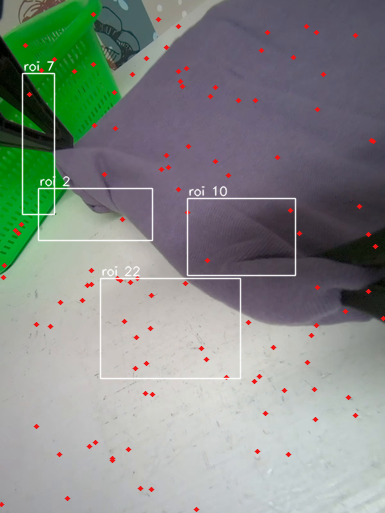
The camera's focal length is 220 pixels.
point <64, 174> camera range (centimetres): 19.6
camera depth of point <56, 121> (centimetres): 18.6
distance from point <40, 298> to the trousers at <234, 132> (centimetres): 22.9
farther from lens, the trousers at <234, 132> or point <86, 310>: point <86, 310>
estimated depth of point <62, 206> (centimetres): 28.4
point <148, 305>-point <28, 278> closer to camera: point <148, 305>
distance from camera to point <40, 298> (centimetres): 22.4
